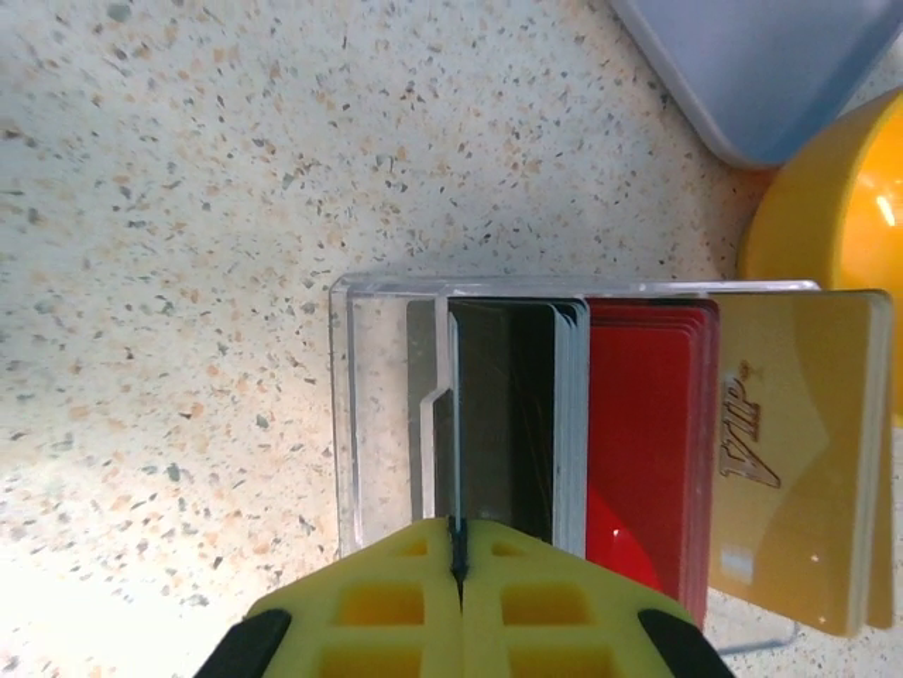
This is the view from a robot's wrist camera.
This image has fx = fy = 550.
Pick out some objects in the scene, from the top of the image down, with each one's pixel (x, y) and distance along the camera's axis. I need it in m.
gray plastic tray: [756, 79]; 0.204 m
yellow bowl: [831, 216]; 0.153 m
black card: [505, 351]; 0.126 m
clear plastic card holder: [391, 365]; 0.170 m
red plastic card: [653, 367]; 0.136 m
gold VIP card: [802, 504]; 0.140 m

